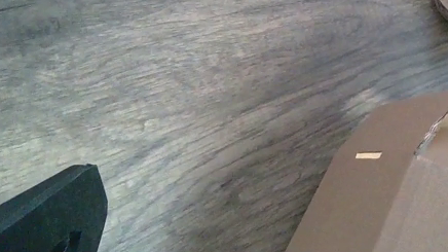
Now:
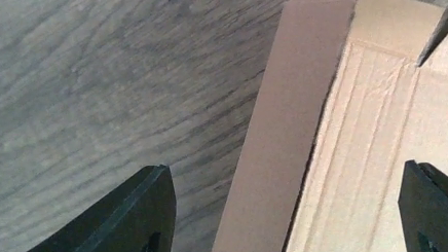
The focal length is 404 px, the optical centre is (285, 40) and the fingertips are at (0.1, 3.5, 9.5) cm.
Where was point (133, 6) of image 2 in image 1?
[185, 189]
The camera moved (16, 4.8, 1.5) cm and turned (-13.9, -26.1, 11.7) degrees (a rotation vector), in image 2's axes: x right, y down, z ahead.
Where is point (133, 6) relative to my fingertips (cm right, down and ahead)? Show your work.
Match in image 1: (185, 189)
Lens distortion: small
With the camera's turn undone = (185, 189) rotated by (13.9, 26.1, -11.7) degrees = (393, 82)
Parallax in x = 393 - 133 = 260 px
Pixels from centre = 393 - 285 = 108 px
Depth = (focal length * move right - pixels from centre * move ahead) / parallax = (404 * 16 - 108 * 1.5) / 260 = (6464 - 162) / 260 = 6302 / 260 = 24.2 cm
Right of the camera = (x - centre x) * depth / focal length = (133 - 285) * 24.2 / 404 = -9.1 cm
Down from the camera = (y - centre y) * depth / focal length = (6 - 40) * 24.2 / 404 = -2.0 cm
From the fingertips = (right, down, depth) - fingertips = (-9.1, -2.0, 24.2) - (0.1, 3.5, 9.5) = (-9.2, -5.5, 14.7) cm
Is that point where the fingertips would close? no
